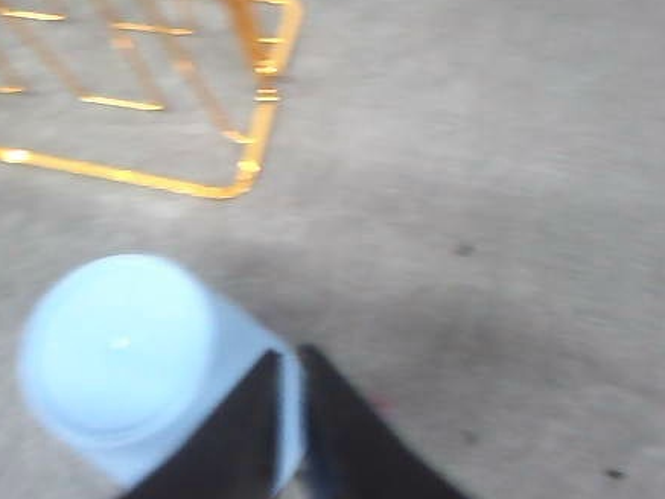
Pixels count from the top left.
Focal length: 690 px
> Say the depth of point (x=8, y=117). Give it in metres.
0.37 metres.
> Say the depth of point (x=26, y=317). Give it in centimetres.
32 centimetres.
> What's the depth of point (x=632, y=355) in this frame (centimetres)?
29 centimetres.
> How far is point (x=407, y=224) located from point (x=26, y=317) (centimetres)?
18 centimetres.
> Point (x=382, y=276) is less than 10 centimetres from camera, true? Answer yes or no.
No.
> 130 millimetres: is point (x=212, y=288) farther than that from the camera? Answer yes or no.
Yes.
